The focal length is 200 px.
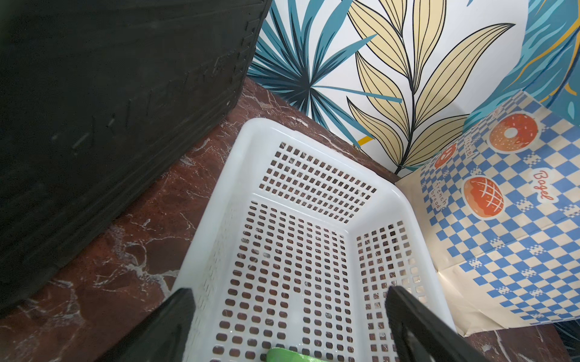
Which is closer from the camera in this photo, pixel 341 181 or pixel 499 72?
pixel 341 181

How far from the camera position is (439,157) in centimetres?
38.4

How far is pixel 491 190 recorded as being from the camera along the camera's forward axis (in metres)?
0.26

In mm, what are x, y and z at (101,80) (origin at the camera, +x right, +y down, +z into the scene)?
(-103, -51, 111)

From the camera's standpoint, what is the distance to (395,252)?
0.903ft

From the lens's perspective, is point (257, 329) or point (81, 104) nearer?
point (81, 104)

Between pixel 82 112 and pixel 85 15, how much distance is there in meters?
0.05

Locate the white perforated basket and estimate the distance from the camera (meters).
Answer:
[219, 204], 0.161 meters

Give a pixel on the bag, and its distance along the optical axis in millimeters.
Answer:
(501, 226), 250 millimeters

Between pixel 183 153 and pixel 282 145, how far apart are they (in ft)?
0.44

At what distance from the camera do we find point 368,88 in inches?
19.09

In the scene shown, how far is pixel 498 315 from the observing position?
29.1 centimetres

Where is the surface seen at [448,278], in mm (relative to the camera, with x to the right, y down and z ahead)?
(232, 135, 295)

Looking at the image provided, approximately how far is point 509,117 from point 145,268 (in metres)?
0.46

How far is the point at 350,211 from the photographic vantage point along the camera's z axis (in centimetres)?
32.4

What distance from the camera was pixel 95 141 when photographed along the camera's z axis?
129mm

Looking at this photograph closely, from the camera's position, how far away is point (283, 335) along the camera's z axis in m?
0.22

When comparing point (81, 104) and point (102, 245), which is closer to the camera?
point (81, 104)

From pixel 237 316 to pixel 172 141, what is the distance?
7.45 inches
